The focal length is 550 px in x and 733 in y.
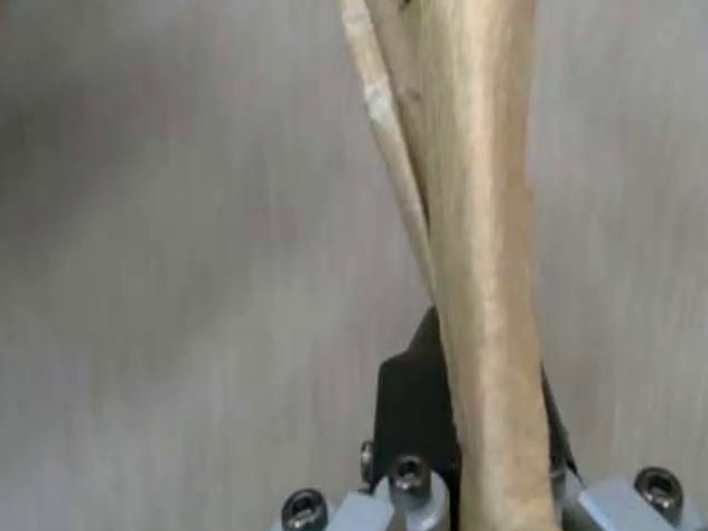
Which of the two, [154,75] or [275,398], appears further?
[154,75]

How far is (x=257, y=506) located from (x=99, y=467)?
0.077 metres

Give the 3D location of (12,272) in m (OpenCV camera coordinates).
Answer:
(-0.195, 0.003, 0.339)

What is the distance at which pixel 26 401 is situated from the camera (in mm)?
287

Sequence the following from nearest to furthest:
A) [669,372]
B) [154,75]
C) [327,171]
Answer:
[669,372] < [327,171] < [154,75]

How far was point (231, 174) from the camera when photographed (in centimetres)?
36.2

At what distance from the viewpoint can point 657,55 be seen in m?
0.372

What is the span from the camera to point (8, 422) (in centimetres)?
28.2

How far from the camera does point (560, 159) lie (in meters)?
0.328

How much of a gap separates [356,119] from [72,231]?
0.183m

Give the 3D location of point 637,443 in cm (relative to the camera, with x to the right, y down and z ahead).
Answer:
(12.3, 5.8, 22.7)

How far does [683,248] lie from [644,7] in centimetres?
19.8

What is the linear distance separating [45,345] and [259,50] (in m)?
0.224

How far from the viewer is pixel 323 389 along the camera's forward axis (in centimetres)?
26.5

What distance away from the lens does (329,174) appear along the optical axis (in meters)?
0.350

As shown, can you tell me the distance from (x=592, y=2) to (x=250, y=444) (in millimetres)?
359

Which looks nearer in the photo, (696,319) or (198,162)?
(696,319)

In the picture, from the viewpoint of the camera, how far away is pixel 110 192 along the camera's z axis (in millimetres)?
368

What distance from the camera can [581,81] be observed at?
36.8 centimetres

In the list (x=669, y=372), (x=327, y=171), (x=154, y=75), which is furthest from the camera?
(x=154, y=75)

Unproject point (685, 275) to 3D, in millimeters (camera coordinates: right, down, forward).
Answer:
(172, 4, 270)

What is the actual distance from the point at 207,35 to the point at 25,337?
0.233 metres

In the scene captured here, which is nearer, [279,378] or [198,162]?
[279,378]
